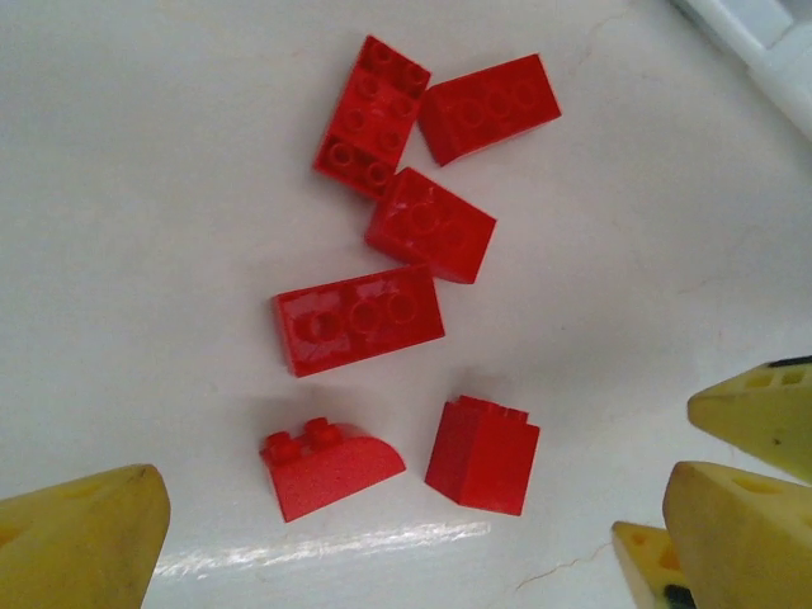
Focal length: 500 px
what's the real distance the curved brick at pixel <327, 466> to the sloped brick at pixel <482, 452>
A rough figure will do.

Straight line: 6 cm.

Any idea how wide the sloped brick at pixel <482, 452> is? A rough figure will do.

Best guess: 4 cm.

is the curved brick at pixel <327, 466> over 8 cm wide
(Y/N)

N

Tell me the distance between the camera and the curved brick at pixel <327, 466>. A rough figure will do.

Its depth is about 18 cm.

